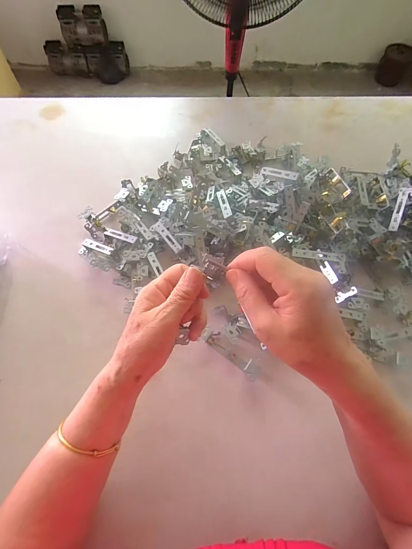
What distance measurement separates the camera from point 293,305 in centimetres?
22.1

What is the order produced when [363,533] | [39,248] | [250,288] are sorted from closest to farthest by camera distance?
[250,288]
[363,533]
[39,248]

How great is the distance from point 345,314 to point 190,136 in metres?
0.508

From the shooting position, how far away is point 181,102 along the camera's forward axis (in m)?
0.693

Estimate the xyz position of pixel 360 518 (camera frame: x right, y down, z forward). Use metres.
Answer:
(0.183, 0.288, 0.321)

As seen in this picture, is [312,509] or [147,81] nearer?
[312,509]

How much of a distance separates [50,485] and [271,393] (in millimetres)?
275

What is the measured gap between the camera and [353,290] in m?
0.395

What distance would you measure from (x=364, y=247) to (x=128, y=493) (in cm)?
51.4

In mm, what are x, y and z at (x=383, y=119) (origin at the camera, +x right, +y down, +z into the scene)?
(446, -389, 684)

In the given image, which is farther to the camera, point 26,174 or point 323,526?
point 26,174

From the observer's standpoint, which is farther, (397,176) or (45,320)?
(397,176)

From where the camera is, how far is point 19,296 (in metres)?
0.458

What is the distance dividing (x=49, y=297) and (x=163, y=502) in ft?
1.131

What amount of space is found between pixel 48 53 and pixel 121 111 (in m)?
2.128

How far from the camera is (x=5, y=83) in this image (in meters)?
1.795

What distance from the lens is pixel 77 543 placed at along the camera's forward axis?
28.1 cm

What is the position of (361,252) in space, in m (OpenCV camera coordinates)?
(0.272, -0.039, 0.475)

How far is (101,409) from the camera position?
27.0 centimetres

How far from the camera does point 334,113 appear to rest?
0.667 meters

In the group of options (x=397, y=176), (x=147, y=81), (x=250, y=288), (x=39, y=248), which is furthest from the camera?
(x=147, y=81)

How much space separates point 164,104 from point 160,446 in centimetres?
74.6

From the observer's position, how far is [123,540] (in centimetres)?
32.2
